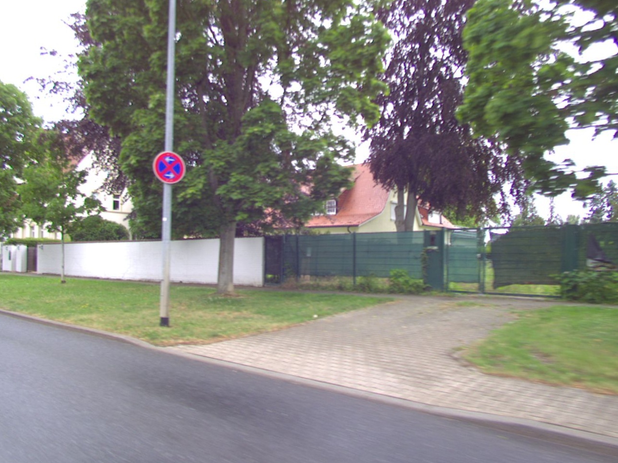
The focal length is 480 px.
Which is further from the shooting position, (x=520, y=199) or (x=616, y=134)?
(x=520, y=199)

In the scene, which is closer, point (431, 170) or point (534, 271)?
point (534, 271)

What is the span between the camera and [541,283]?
40.1ft

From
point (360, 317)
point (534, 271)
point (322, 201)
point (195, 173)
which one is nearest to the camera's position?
point (360, 317)

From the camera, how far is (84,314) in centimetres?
1090

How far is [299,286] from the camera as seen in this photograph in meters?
17.1

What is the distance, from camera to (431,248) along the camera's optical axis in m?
14.1

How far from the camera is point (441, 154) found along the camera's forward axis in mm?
27153

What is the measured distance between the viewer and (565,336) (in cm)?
702

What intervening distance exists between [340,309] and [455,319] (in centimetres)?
291

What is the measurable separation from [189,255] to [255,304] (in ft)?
32.2

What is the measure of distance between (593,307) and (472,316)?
237 centimetres

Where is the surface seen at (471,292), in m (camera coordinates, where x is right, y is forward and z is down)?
(5.00, 14.78, 1.82)

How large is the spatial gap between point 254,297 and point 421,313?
5630mm

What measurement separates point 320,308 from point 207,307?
2.92 meters

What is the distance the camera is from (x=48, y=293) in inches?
666

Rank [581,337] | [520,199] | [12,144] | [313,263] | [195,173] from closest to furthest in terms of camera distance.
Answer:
[581,337] < [195,173] < [313,263] < [12,144] < [520,199]

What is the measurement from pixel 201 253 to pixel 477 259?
12.1m

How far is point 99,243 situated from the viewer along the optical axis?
32.5m

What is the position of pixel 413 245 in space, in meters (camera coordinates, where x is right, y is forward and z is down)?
(3.14, 14.45, 0.41)

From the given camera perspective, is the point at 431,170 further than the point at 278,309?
Yes

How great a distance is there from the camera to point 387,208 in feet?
117

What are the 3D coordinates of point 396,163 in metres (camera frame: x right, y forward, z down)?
(5.14, 28.41, -3.88)
